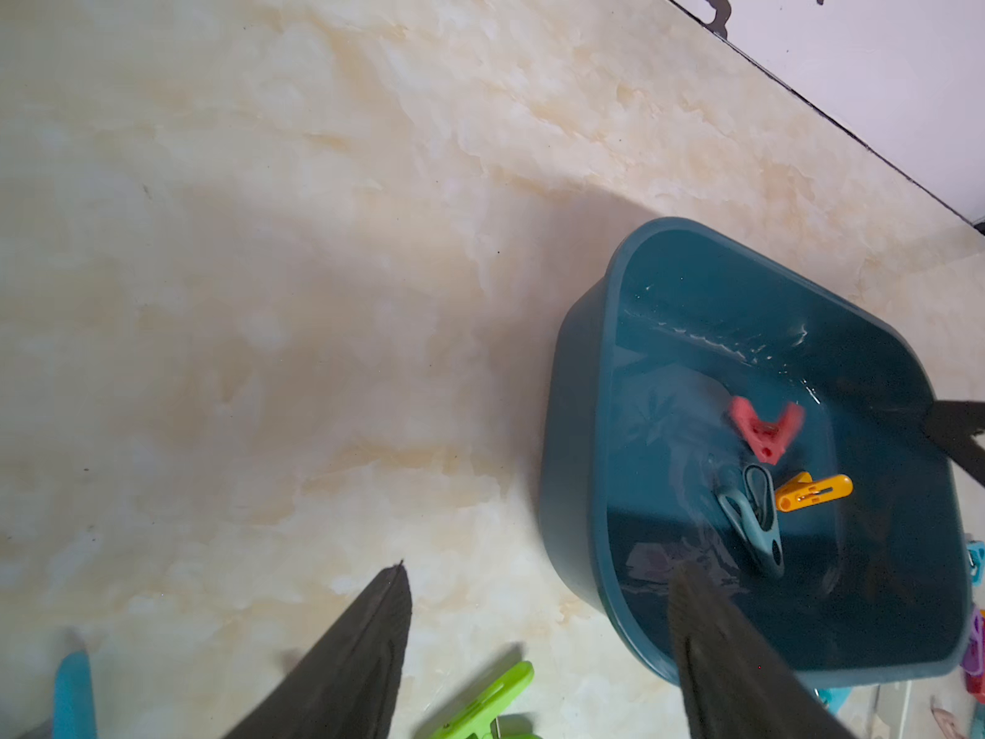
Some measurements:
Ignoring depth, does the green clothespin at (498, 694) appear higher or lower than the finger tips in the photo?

lower

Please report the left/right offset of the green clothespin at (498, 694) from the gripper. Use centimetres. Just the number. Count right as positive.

-1.2

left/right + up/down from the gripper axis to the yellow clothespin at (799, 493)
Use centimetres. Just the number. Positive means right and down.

[15.9, 9.0]

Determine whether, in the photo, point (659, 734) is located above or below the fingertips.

below

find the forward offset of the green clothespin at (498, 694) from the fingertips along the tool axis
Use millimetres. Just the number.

23

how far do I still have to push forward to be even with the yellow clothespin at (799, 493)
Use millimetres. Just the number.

123

